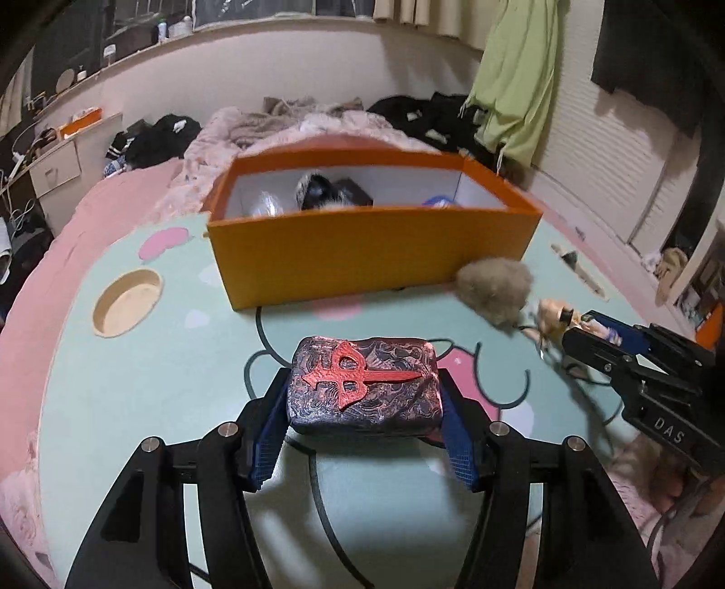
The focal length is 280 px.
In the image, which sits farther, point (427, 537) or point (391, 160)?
point (391, 160)

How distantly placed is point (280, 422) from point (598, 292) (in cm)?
33.3

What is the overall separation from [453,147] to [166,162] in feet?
3.97

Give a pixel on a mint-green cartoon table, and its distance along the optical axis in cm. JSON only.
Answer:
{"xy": [150, 363], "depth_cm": 14.1}

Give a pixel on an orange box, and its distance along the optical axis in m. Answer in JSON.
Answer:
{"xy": [363, 254], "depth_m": 0.166}

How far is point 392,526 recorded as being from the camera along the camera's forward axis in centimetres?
9.8

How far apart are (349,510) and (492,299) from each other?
15.5 centimetres

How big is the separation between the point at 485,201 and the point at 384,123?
2.907ft

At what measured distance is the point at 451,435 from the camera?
3.44 inches

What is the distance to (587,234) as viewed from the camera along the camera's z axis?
0.69 m

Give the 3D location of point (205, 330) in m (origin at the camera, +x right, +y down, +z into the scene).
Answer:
(-0.105, 0.018, 0.164)

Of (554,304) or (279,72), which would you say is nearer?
(554,304)

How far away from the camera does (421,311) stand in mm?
191

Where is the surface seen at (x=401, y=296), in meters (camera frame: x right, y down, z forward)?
(0.029, -0.006, 0.201)

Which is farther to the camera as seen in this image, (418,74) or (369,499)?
(418,74)

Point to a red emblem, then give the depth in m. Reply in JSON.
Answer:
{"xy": [350, 374], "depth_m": 0.103}

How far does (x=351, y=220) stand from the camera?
0.14 metres

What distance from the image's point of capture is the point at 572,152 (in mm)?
664

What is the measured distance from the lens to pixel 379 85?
3.154ft

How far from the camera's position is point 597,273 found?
25.1 cm
